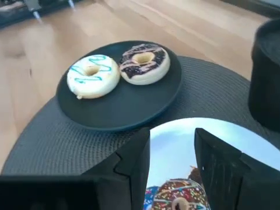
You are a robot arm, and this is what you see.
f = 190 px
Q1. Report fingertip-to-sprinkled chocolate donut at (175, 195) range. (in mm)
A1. 79 millimetres

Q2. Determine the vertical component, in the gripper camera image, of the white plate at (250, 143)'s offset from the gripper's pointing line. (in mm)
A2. down 60 millimetres

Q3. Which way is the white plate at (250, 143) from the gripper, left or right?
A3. right

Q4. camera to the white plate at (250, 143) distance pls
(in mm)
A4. 212 millimetres

